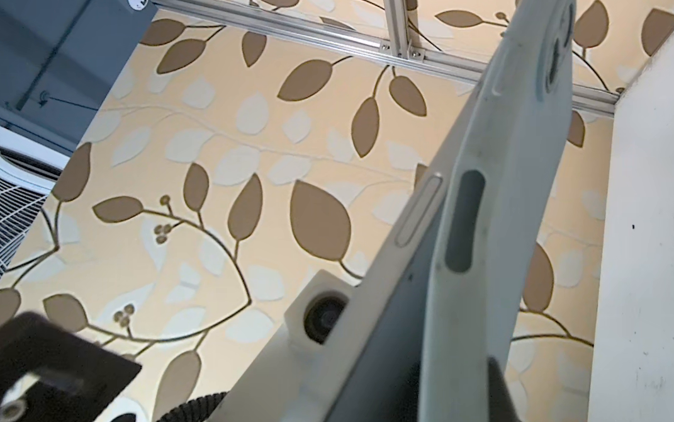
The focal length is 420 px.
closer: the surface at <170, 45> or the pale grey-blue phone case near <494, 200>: the pale grey-blue phone case near <494, 200>
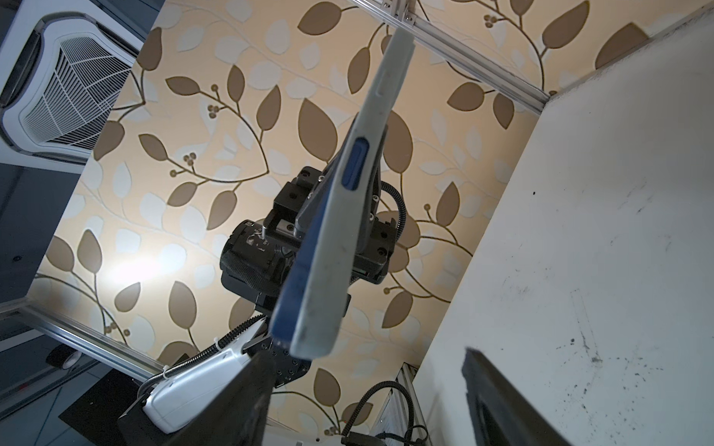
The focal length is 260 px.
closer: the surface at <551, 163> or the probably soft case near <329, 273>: the probably soft case near <329, 273>
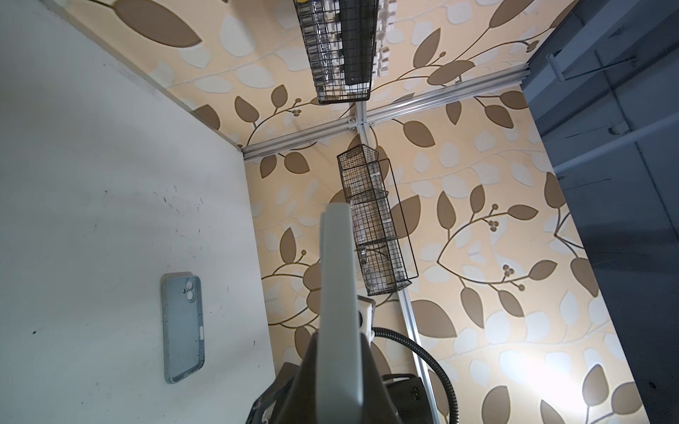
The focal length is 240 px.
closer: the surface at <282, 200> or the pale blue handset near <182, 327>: the pale blue handset near <182, 327>
